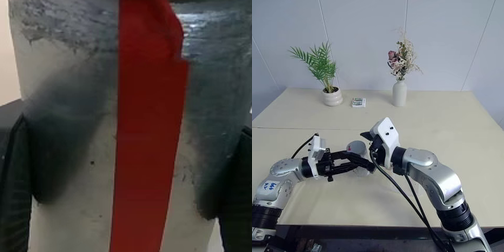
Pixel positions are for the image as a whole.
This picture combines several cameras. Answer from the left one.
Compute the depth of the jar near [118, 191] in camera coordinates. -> 7.7 cm, roughly.
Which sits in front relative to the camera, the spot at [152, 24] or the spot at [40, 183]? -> the spot at [152, 24]
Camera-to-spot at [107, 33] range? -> Estimated at 6.2 cm.
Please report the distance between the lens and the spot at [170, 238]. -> The camera is 8.6 cm from the spot at [170, 238].
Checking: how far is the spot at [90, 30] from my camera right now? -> About 6.3 cm.
